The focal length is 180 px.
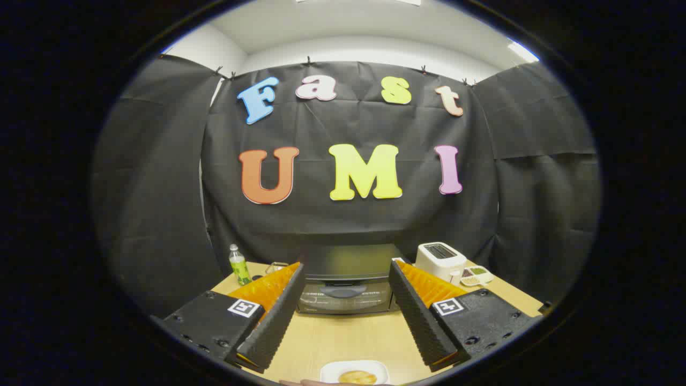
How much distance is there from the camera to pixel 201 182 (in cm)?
72.7

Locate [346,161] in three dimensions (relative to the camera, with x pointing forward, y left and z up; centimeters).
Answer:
(82.1, 0.2, 21.2)

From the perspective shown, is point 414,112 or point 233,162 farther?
point 414,112

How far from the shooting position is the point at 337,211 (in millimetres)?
794

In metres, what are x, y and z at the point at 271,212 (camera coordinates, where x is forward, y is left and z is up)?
(0.772, 0.352, -0.066)

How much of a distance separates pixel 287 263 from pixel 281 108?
942 mm

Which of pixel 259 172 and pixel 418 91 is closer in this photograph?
pixel 259 172

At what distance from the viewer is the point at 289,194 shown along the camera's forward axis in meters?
0.783

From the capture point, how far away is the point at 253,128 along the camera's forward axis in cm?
78.6

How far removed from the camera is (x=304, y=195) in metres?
0.789

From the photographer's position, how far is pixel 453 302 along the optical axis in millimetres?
63

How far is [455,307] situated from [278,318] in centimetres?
9.3

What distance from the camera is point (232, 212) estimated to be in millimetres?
749

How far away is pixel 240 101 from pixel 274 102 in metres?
0.258

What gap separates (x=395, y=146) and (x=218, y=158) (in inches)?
37.30

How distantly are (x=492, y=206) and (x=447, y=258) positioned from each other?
2.343 feet

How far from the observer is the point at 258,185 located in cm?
77.1

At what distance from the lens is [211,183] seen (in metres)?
0.729

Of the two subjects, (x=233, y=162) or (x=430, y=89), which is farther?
(x=430, y=89)

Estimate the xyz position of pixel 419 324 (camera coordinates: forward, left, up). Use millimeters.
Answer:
(64, -38, -75)

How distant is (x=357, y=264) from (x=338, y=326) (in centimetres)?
22.1
